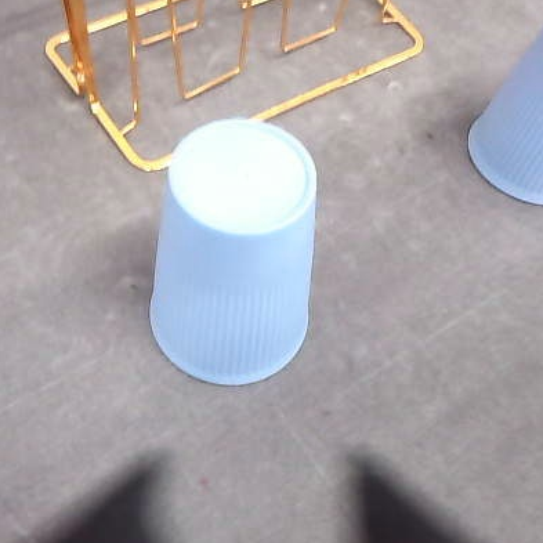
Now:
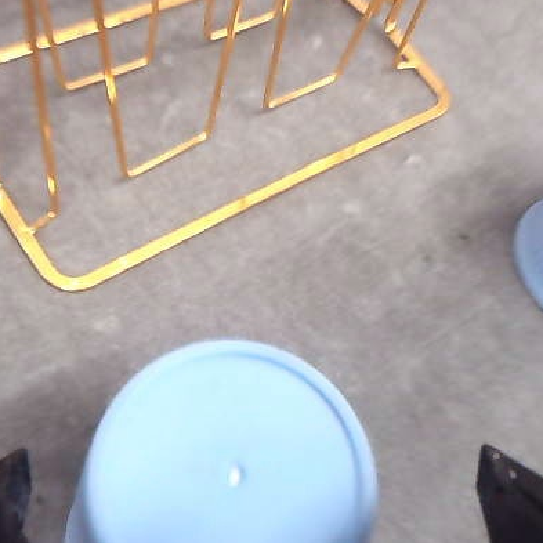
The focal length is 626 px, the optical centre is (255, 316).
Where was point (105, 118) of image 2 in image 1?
[169, 62]
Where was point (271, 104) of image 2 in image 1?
[286, 48]
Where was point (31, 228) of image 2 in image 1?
[121, 132]
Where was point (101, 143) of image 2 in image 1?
[166, 78]
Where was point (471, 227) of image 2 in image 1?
[436, 128]
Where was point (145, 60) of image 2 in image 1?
[196, 23]
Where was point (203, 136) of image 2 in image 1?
[237, 70]
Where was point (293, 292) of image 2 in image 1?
hidden
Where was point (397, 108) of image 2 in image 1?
[382, 50]
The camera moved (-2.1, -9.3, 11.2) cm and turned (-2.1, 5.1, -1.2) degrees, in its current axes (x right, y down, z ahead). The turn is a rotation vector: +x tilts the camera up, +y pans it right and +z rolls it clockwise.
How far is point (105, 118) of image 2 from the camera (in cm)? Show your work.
Match in image 1: (169, 62)
Lens distortion: small
Corrected for the turn = (169, 62) rotated by (2.1, -5.1, 1.2) degrees = (115, 28)
Parallax in y = 28 − 118 = -90 px
Pixels from centre = 28 − 316 = -288 px
Depth = (focal length × move down − pixels from centre × move ahead) ÷ parallax = (626 × (-9.3) − (-288) × 11.2) ÷ (-90) = (-5821.8 − (-3225.6)) ÷ (-90) = -2596.2 ÷ (-90) = 28.8 cm
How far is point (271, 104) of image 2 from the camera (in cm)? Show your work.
Match in image 1: (286, 48)
Lens distortion: small
Corrected for the turn = (286, 48) rotated by (2.1, -5.1, 1.2) degrees = (236, 21)
Parallax in y = 21 − 104 = -83 px
Pixels from centre = 21 − 316 = -295 px
Depth = (focal length × move down − pixels from centre × move ahead) ÷ parallax = (626 × (-9.3) − (-295) × 11.2) ÷ (-83) = (-5821.8 − (-3304)) ÷ (-83) = -2517.8 ÷ (-83) = 30.3 cm
